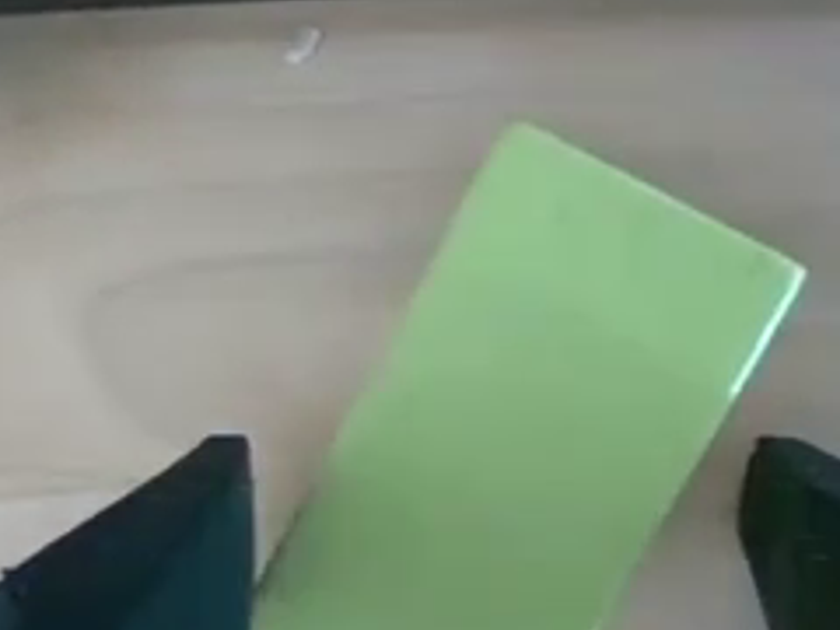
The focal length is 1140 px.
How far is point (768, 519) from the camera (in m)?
0.096
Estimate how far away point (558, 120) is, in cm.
10.4
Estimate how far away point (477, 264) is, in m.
0.096
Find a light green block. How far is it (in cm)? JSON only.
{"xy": [600, 306], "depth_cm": 9.3}
